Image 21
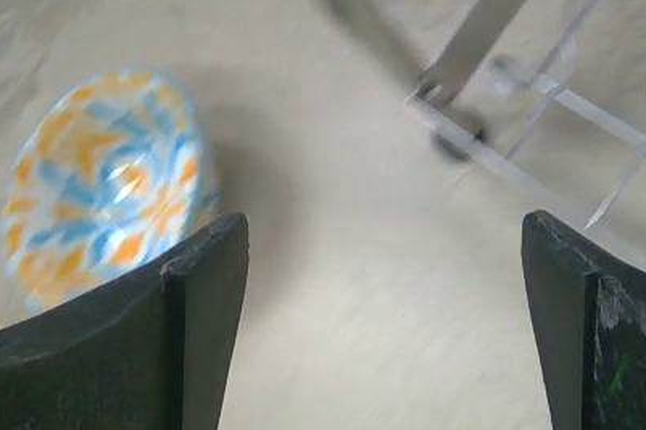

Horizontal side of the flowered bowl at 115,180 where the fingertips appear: right
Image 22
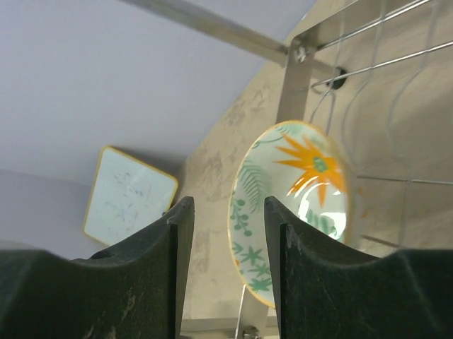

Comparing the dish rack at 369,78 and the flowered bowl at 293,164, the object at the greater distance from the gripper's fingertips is the dish rack.
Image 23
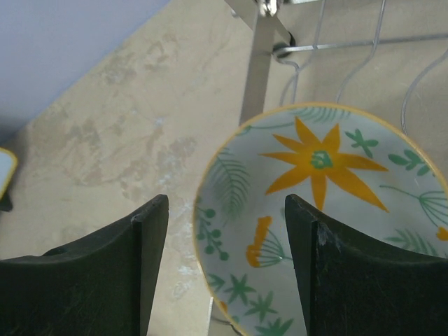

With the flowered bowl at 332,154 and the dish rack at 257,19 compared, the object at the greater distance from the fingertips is the dish rack.
